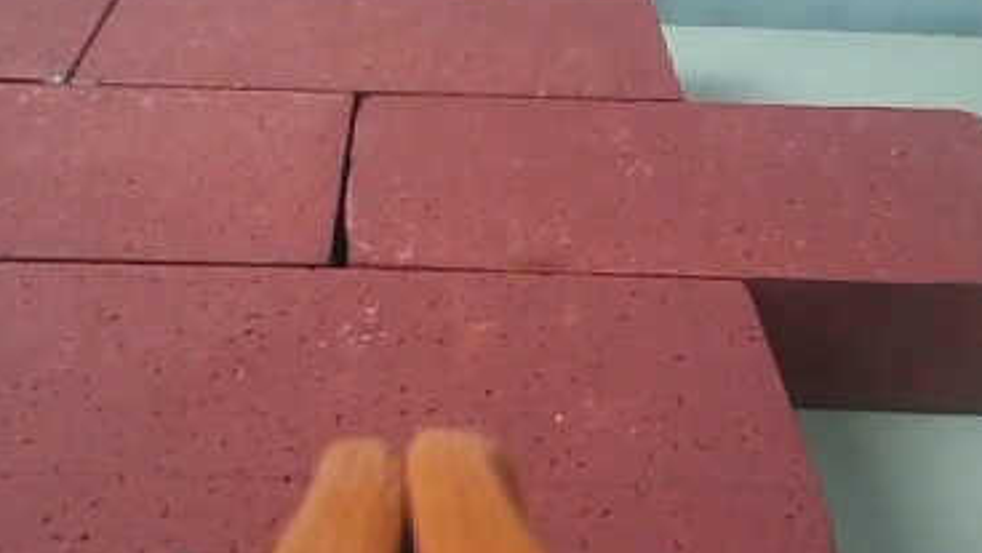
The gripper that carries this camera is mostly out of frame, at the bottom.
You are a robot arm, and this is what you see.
Question: how far left-right is the brick located at (916, 273) relative to the hand
(Unit: centimeters) Just the number. Count left as positive.
Answer: -15.5

Question: Give me the depth of the brick located at (916, 273). (Unit: centimeters) Just the number.
Answer: 40.3

